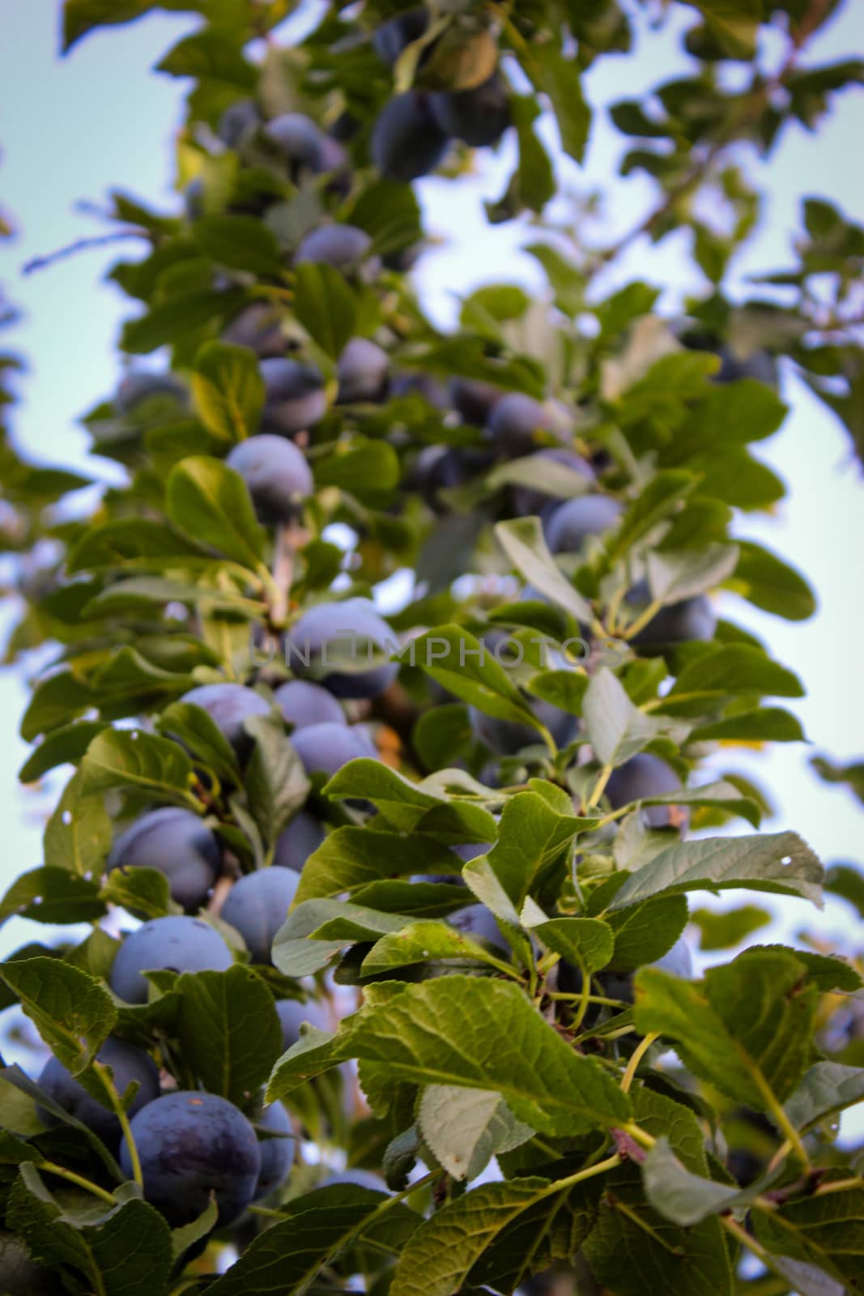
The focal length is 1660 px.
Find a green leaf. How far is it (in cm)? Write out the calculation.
Pixel: (485, 1051)
Opposite edges: (363, 1010), (627, 1103)
Size in the image = √((627 − 363)² + (1103 − 1010)²) = 280 px
Physical size ≈ 5.4 cm
Depth = focal length × physical size ÷ size in the image = 1660 × 5.4 ÷ 280 = 32.0 cm
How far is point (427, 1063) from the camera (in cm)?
31.7
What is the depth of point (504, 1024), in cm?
31.8
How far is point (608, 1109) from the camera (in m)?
0.32
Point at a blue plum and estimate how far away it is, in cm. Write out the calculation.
Pixel: (194, 1157)
Opposite edges: (144, 1108), (248, 1205)
Size in the image = √((248 − 144)² + (1205 − 1108)²) = 142 px
Physical size ≈ 3.4 cm
Depth = focal length × physical size ÷ size in the image = 1660 × 3.4 ÷ 142 = 39.7 cm
